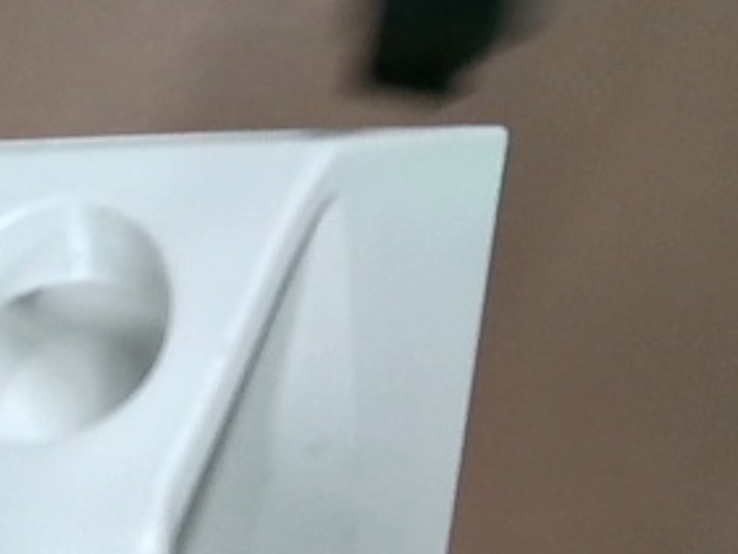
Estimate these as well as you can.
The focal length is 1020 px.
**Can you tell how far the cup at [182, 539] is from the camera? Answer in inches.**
3.5

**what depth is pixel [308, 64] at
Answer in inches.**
24.3

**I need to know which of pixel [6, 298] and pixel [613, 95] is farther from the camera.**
pixel [613, 95]

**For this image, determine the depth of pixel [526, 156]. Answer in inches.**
25.4

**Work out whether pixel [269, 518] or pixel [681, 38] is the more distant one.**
pixel [681, 38]

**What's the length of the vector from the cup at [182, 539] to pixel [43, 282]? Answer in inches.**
1.2

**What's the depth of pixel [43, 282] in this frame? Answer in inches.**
3.9

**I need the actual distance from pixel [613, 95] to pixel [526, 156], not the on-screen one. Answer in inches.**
2.8

